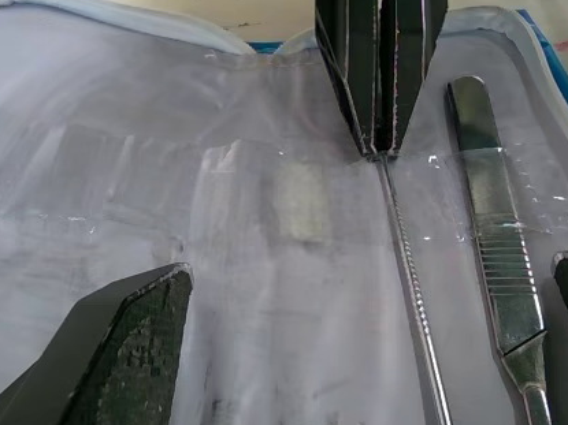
[request] Say whether pixel (59,380) sits closer to the lens than pixel (108,4) does.
[reply] Yes.
[request] distance from camera to pixel (37,286)?
[reply] Roughly 11.0 centimetres from the viewpoint.
[request] For the log: distance between pixel (59,380) and pixel (60,133)?
[reply] approx 9.3 centimetres
[request] Guess how far pixel (293,371) is from the lens.
[reply] 9.4 centimetres, roughly.
